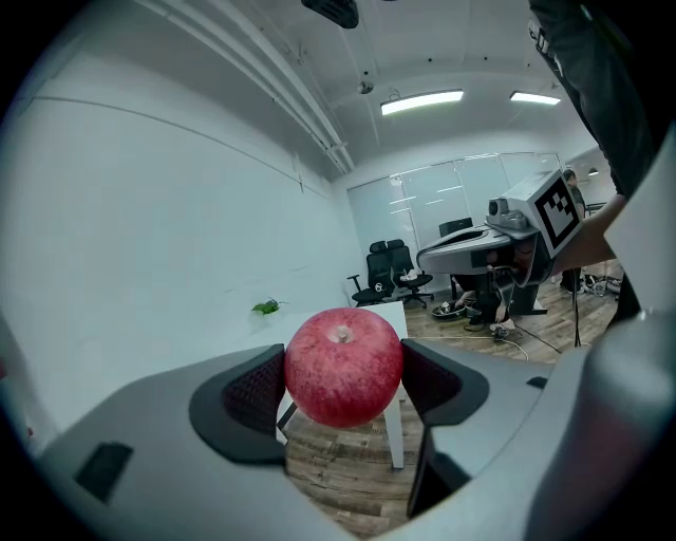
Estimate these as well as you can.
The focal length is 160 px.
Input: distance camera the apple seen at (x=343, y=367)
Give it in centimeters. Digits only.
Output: 6.4
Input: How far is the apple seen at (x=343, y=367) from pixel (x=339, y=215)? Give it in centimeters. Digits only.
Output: 322.6
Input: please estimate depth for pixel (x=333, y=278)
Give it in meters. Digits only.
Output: 2.256
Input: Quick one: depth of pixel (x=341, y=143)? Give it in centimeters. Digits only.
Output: 192.7
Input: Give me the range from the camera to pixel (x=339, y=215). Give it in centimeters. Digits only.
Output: 308.9
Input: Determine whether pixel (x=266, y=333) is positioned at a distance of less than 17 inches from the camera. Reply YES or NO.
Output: NO.
